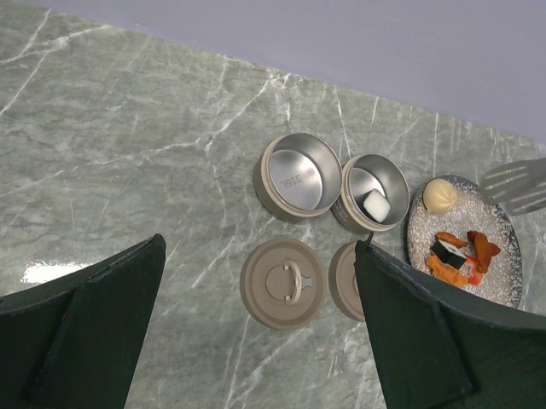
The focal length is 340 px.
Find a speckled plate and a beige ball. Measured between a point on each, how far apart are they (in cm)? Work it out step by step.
Speckled plate: at (499, 287), depth ~ 59.0 cm
Beige ball: at (440, 195), depth ~ 53.7 cm
Difference in the image plane ~ 21.0 cm
Depth difference = 59.0 - 53.7 = 5.3 cm
Distance = sqrt(difference in the image plane**2 + depth difference**2) = sqrt(21.0**2 + 5.3**2) = 21.7 cm
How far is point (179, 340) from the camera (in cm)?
37.5
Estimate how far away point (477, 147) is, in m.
0.684
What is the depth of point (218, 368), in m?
0.384
